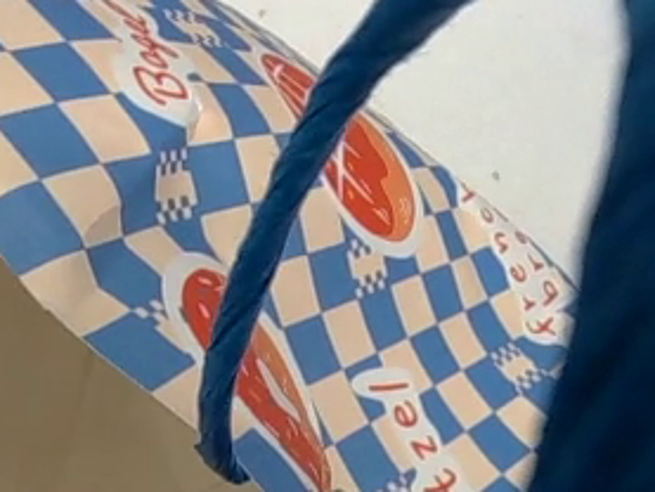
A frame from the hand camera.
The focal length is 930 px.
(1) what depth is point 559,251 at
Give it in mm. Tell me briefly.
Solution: Around 454 mm.
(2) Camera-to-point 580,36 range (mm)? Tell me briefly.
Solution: Its depth is about 512 mm.
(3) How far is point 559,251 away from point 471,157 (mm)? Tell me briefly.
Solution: Straight line: 63 mm.
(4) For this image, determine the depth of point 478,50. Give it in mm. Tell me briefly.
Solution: Depth: 497 mm.
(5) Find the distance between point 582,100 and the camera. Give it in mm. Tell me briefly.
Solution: The camera is 494 mm from point 582,100.
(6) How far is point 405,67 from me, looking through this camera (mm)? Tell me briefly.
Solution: Roughly 485 mm.
